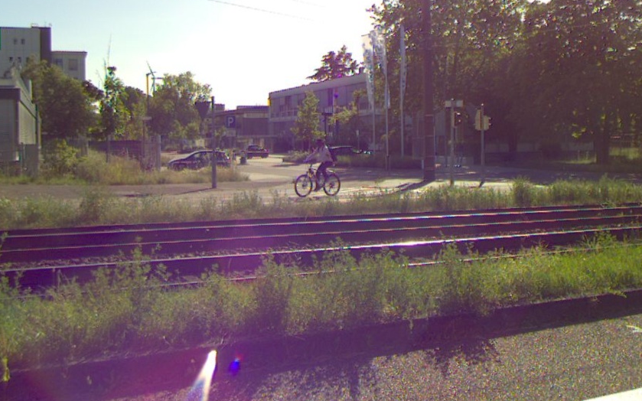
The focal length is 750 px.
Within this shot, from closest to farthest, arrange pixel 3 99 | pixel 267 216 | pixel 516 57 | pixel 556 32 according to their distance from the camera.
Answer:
pixel 267 216, pixel 3 99, pixel 556 32, pixel 516 57

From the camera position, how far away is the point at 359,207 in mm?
14887

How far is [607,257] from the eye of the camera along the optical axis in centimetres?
757

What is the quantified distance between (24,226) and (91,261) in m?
3.78

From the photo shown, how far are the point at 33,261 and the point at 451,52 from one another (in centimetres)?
5652

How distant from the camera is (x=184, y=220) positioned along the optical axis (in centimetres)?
1284

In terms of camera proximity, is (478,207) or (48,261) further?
(478,207)

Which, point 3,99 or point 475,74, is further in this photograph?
point 475,74

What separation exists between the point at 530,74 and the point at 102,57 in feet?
92.3

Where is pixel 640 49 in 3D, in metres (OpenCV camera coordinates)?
(19.06, -8.69, 44.63)

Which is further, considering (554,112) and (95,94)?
(554,112)

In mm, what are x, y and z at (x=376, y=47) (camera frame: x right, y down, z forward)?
(4218, -11113, 56346)

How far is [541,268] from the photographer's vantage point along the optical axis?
6.85 m

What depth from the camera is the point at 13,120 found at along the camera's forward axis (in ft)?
151

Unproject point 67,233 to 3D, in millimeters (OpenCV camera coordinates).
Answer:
(-3746, 449, 11159)

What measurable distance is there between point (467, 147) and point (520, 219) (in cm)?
4247

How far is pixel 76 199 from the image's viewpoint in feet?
41.0

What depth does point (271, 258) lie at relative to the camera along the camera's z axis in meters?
9.43

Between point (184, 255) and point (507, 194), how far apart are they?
34.5ft

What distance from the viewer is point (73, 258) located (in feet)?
29.0

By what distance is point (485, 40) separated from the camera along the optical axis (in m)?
60.7

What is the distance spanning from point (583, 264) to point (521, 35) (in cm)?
4540

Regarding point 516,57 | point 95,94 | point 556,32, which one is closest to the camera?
point 95,94
